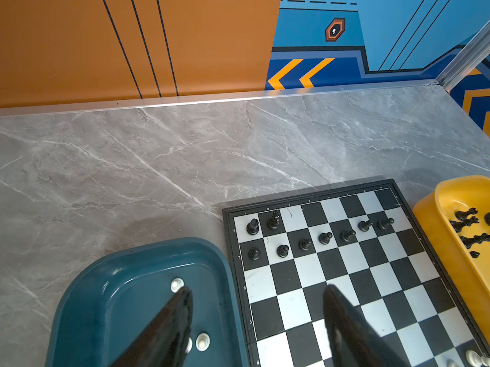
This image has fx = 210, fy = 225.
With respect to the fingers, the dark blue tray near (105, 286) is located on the left.
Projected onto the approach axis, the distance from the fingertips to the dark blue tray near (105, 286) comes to 0.10 m.
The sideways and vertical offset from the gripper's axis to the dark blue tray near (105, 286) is 0.18 m left and 0.12 m down.
